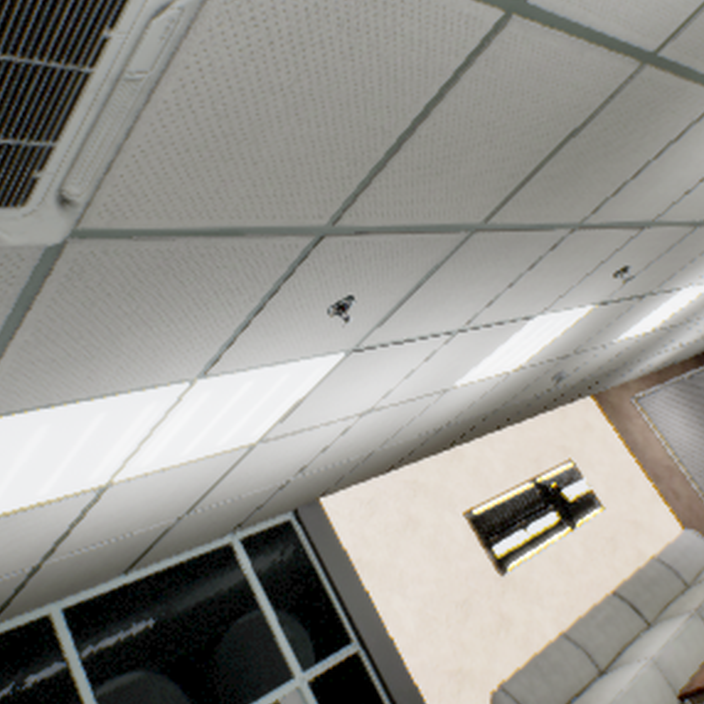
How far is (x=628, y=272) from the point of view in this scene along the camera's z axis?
5904 millimetres

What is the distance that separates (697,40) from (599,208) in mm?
1284

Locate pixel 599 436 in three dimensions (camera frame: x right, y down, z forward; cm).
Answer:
(350, 117, 1122)

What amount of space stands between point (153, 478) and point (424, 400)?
2.44 metres

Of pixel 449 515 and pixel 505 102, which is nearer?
pixel 505 102

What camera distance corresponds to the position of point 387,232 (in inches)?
123

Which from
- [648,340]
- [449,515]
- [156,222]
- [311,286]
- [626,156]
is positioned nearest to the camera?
[156,222]

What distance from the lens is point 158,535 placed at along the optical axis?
550 cm

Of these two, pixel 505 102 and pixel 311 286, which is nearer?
pixel 505 102

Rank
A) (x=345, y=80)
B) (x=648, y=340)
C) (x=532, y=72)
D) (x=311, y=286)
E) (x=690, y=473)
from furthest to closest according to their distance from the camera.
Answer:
(x=690, y=473), (x=648, y=340), (x=311, y=286), (x=532, y=72), (x=345, y=80)

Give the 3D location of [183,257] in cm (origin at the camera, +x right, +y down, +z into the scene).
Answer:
(-53, -31, 248)

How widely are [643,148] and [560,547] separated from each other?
21.2 feet

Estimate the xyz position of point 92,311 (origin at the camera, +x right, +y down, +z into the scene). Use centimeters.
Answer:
(-82, -14, 249)

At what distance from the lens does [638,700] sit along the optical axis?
7.14m

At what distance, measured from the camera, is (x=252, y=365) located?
11.8 feet

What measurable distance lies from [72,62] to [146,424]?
227 cm

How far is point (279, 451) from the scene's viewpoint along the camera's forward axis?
205 inches

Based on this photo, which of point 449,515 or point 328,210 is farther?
point 449,515

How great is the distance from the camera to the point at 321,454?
5.90 meters

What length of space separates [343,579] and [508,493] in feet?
9.10

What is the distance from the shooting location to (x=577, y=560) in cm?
932

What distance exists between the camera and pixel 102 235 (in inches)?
86.0

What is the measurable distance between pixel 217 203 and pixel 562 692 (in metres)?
6.76
